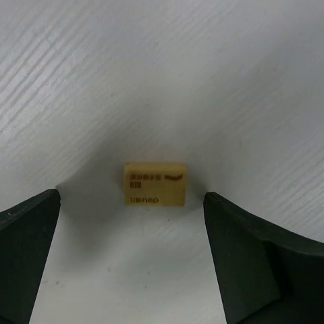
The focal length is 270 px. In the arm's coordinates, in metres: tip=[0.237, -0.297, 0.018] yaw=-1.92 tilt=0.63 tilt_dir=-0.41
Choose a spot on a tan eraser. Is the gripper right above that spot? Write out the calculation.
Tan eraser: at (154, 184)
Spot straight below the gripper: (130, 196)
Gap right in the image ≈ 0.013 m
Gap up in the image ≈ 0.011 m
Image right, in the arm's axes = (cos(yaw), sin(yaw)) = (cos(-1.92), sin(-1.92)) = (-0.342, -0.940)
Image up, in the arm's axes = (-sin(yaw), cos(yaw)) = (0.940, -0.342)
Move = gap right × image right + gap up × image up = 0.013 × (-0.342, -0.940) + 0.011 × (0.940, -0.342) = (0.006, -0.016) m
Goal = tip + move = (0.237, -0.297) + (0.006, -0.016) = (0.243, -0.313) m
Length of the move = √(0.006² + (-0.016)²) = 0.017 m
Lined up (within 0.02 m)? 0.017 < 0.02, so yes
